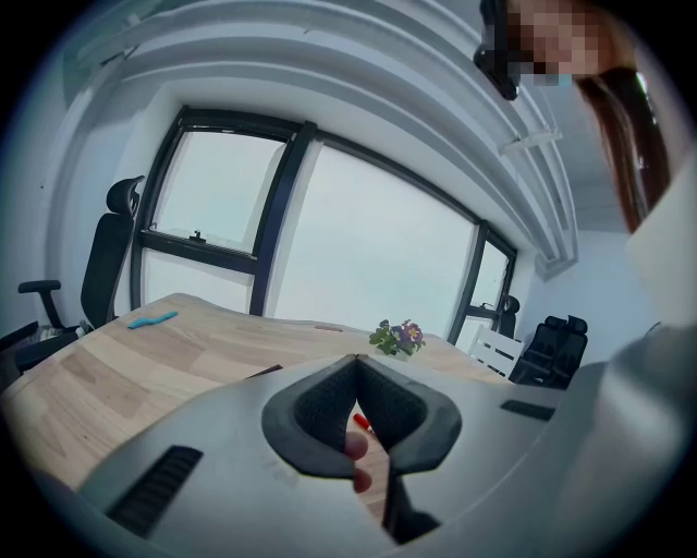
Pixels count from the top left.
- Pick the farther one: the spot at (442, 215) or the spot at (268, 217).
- the spot at (442, 215)
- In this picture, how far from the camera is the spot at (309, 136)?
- 0.752 metres
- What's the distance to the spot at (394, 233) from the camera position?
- 1.102 metres
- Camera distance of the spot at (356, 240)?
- 1.033 metres
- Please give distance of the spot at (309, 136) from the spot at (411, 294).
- 1.263 metres
